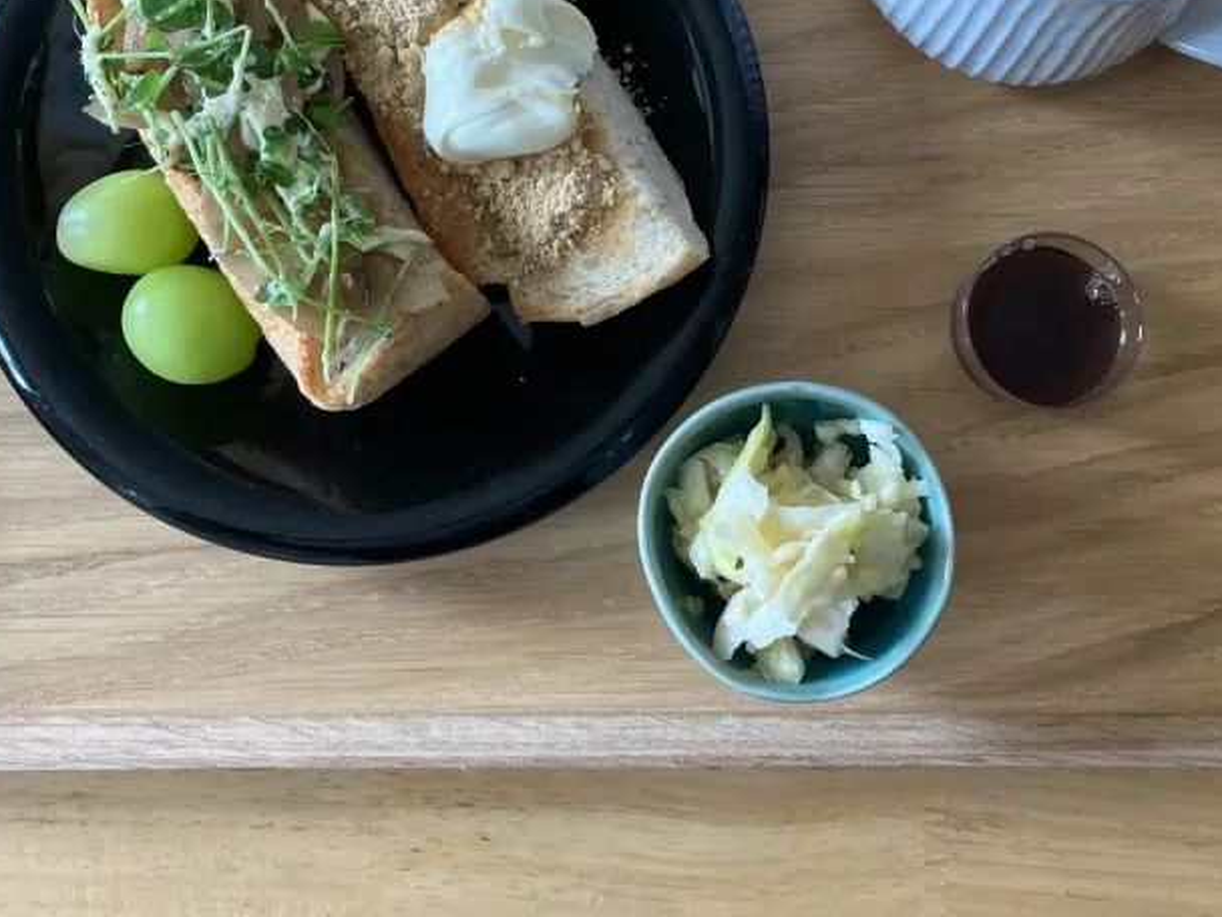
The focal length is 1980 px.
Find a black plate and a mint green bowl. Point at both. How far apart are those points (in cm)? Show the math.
Black plate: at (499, 371), depth ≈ 48.1 cm
Mint green bowl: at (871, 618), depth ≈ 45.4 cm
Gap in the image plane ≈ 10.3 cm
Depth gap = 48.1 - 45.4 = 2.7 cm
Straight-line distance = √(gap in the image plane² + depth gap²) = √(10.3² + 2.7²) = 10.6 cm
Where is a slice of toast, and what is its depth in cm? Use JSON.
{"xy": [360, 171], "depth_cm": 47.8}
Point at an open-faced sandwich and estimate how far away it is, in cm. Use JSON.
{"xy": [262, 139], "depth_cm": 45.5}
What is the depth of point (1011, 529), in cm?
49.0
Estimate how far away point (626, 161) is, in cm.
47.4
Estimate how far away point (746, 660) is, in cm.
45.1
